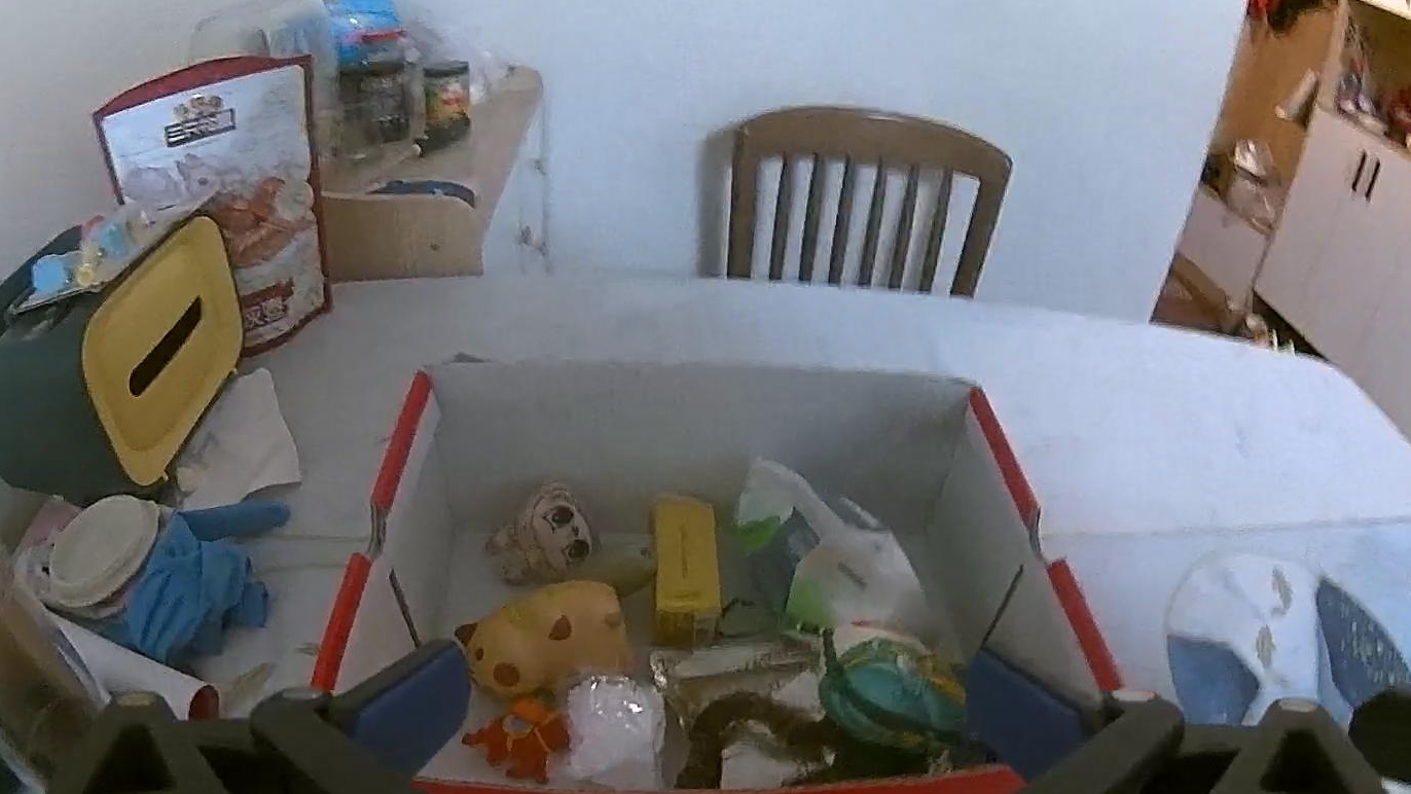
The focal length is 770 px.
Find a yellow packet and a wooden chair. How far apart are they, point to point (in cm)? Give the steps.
Yellow packet: pixel (686, 567), depth ≈ 36.5 cm
Wooden chair: pixel (859, 201), depth ≈ 120.3 cm
Gap across the image ≈ 54.6 cm
Depth gap = 120.3 − 36.5 = 83.8 cm
Total distance = √(gap across the image² + depth gap²) = √(54.6² + 83.8²) = 100.0 cm
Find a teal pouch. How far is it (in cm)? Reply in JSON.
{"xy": [890, 685], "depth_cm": 25.4}
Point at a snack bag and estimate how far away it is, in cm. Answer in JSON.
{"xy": [226, 180], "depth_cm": 44.0}
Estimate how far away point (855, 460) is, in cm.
39.9
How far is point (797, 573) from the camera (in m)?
0.34
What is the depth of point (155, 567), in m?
0.32
